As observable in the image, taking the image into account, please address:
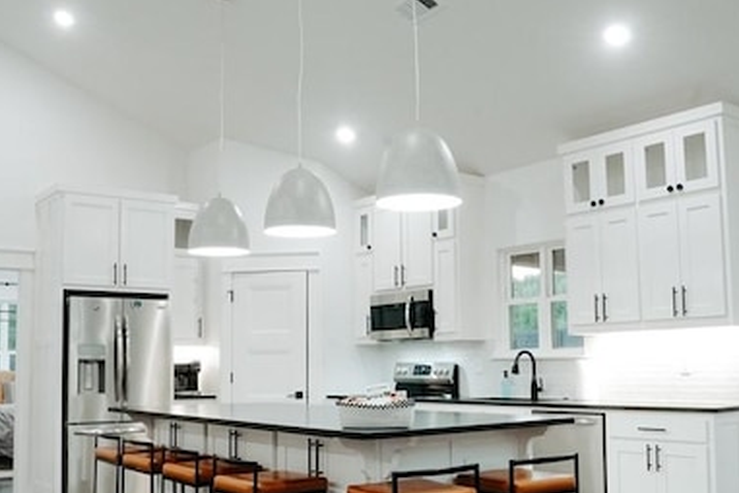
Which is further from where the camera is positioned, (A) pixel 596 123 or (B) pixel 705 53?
(A) pixel 596 123

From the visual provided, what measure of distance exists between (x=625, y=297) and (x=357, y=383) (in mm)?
2990

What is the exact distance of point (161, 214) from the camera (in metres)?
7.60

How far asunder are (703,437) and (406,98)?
10.4 ft

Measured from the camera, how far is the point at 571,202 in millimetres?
5899

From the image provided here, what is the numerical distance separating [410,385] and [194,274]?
2.36 meters

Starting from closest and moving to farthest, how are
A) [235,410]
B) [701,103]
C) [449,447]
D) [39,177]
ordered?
[449,447] < [235,410] < [701,103] < [39,177]

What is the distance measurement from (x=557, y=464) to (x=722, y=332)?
136cm

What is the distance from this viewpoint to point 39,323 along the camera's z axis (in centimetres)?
730

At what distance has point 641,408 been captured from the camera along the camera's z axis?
16.5 ft

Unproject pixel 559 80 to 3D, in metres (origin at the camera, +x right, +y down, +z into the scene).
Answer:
(1.26, -1.09, 5.62)

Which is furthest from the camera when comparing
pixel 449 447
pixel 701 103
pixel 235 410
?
pixel 701 103

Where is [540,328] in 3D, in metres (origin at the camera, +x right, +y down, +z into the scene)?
(1.33, 0.64, 6.53)

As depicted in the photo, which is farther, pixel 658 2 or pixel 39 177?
pixel 39 177

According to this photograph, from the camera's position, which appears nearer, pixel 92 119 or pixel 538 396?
pixel 538 396

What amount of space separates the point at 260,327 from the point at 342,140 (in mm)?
1840

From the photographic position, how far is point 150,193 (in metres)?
7.89

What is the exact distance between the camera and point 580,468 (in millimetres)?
5329

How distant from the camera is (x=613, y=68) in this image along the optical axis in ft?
17.5

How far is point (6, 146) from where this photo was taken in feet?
24.6

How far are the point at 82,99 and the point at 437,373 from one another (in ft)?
13.8

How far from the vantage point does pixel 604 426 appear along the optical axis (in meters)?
5.25

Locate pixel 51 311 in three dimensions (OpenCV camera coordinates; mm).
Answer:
(-2703, 554, 7091)
